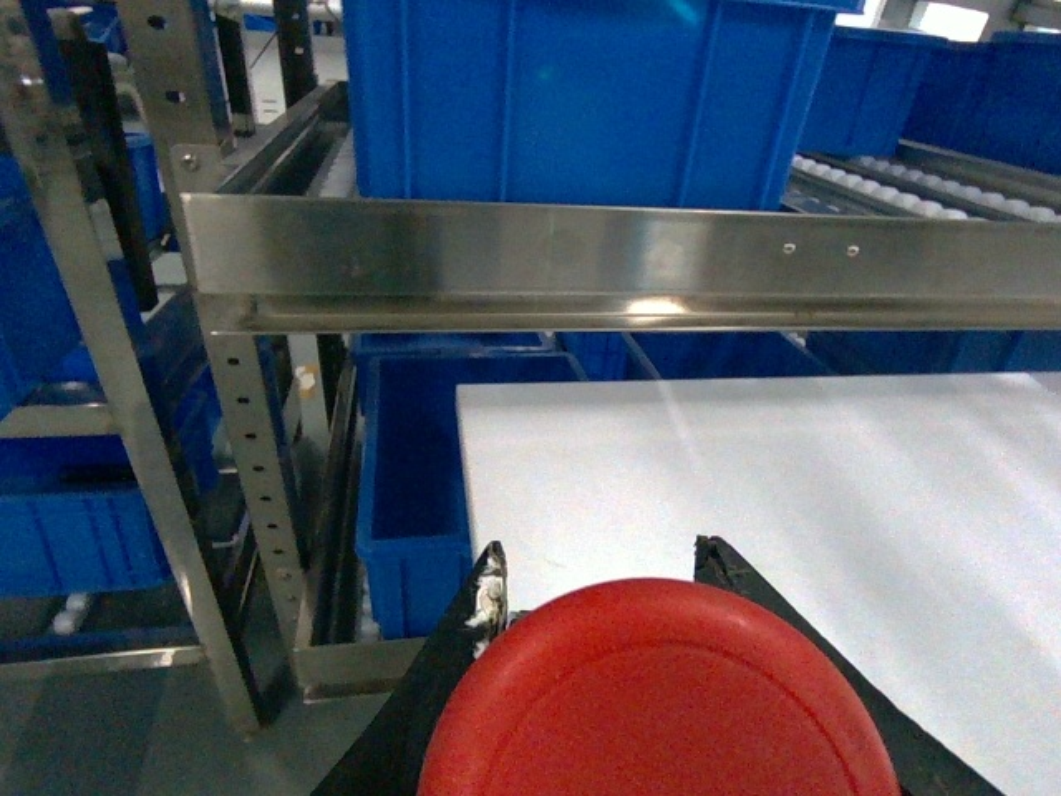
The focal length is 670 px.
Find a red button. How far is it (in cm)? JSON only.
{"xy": [663, 698], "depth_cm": 6.1}
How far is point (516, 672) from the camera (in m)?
0.063
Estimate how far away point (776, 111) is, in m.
0.477
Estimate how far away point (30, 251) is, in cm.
58.4
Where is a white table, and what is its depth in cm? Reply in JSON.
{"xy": [794, 481], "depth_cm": 54.0}
